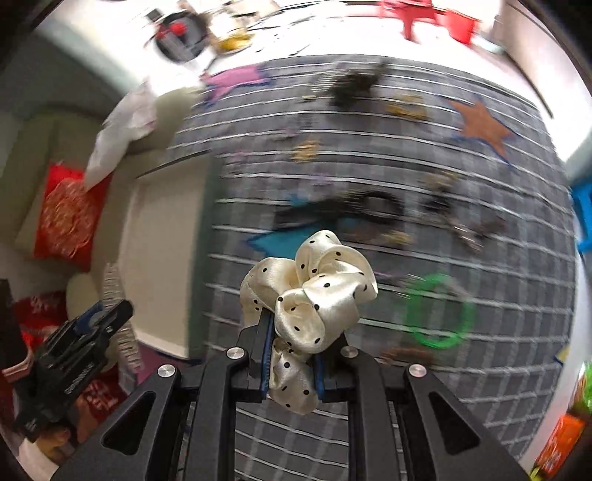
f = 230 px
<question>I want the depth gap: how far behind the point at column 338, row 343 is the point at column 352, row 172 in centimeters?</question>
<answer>around 17.2 centimetres</answer>
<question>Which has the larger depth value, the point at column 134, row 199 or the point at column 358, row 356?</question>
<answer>the point at column 134, row 199</answer>
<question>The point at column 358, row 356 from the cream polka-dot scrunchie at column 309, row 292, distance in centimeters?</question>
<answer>around 3.1 centimetres</answer>
